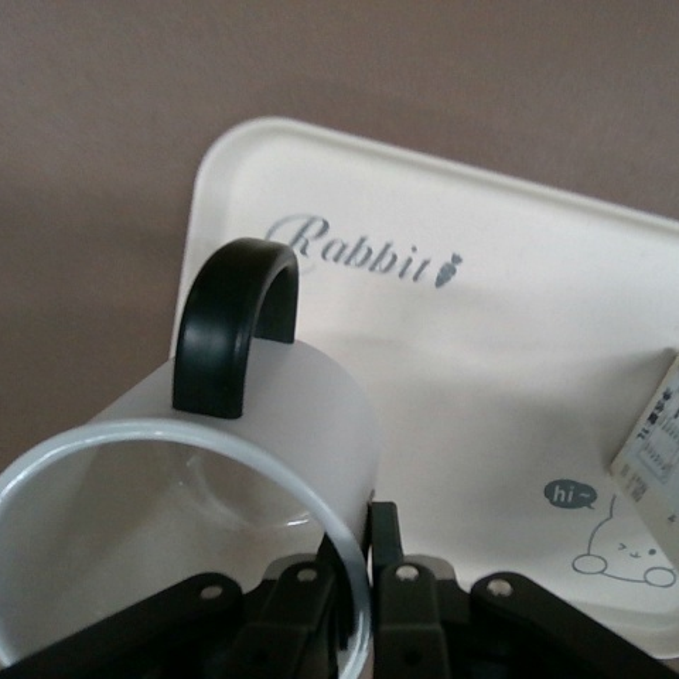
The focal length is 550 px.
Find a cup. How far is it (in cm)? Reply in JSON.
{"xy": [218, 467], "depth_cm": 20.7}
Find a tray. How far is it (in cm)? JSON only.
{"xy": [507, 317], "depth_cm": 25.6}
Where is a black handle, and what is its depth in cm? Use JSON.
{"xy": [244, 296], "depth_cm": 12.4}
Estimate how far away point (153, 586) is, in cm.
17.8
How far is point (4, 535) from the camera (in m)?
0.134
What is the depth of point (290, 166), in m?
0.234
